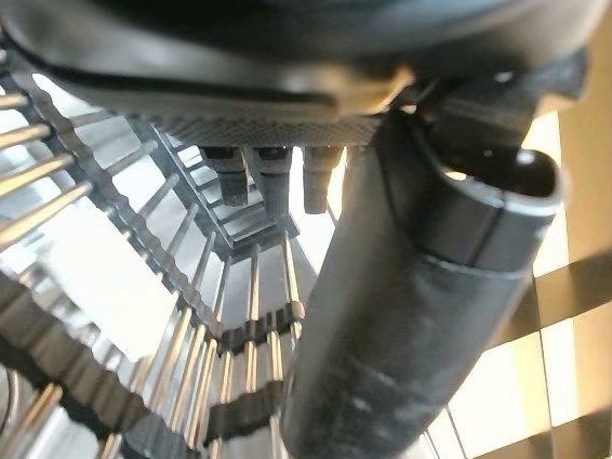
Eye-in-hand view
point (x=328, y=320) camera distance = 6.4 cm.
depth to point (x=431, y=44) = 4.4 cm.
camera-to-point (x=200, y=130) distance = 7.9 cm.
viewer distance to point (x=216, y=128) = 7.8 cm.
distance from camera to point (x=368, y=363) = 5.9 cm.
